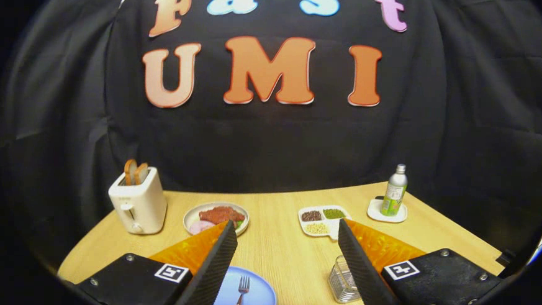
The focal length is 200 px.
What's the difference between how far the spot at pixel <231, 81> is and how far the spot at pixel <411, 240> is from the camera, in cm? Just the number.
32.6
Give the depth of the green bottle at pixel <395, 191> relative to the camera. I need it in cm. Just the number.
47.8
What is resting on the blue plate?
A fork
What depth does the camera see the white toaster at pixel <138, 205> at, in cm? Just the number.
42.1
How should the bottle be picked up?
Grip its sides and keep it upright
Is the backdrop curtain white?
No, it's black
